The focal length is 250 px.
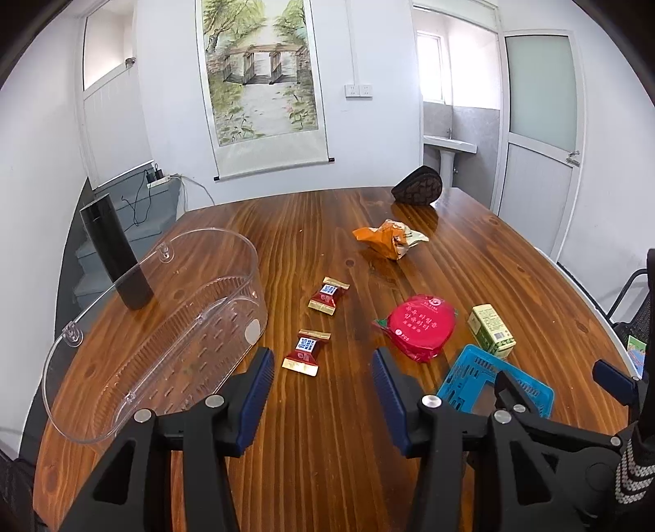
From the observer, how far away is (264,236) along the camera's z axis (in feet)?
1.790

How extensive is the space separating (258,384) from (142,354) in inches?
11.90

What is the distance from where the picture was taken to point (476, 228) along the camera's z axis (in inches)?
20.24

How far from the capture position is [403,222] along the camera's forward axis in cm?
55.1

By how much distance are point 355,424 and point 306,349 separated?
100 millimetres

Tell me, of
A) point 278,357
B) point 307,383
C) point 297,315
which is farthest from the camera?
point 297,315

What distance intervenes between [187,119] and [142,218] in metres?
0.731

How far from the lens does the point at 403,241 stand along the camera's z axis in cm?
40.9

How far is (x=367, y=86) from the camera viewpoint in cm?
119.9

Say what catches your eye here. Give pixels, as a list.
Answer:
- clear oval plastic tub (156,328)

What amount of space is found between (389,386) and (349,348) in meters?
0.208

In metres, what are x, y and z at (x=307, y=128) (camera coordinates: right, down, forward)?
(-0.091, -0.989, 1.358)

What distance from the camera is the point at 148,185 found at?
133.1cm

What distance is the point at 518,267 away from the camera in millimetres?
386

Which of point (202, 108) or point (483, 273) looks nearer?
point (483, 273)

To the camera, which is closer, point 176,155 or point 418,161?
point 176,155

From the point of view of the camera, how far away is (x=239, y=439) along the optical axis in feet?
0.211

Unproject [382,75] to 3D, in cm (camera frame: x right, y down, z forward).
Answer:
(38.2, -133.9, 115.1)
